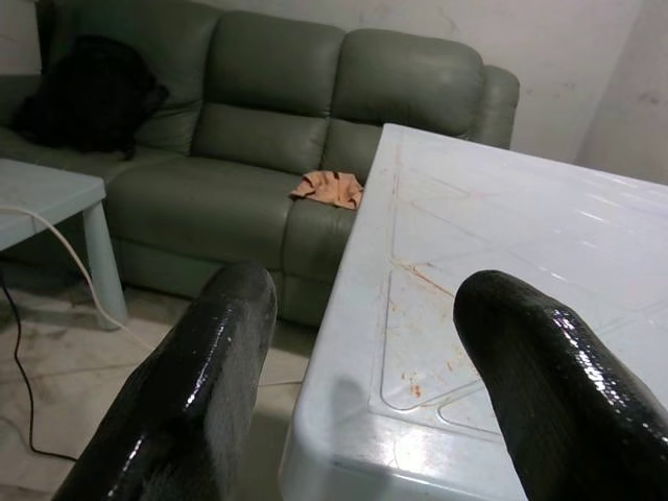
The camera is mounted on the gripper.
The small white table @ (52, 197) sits 37.5 in from the camera.
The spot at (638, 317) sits 12.6 in from the camera.
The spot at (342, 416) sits 7.3 in from the camera.
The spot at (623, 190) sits 29.0 in from the camera.
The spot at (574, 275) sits 14.7 in from the camera.
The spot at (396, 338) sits 9.6 in from the camera.
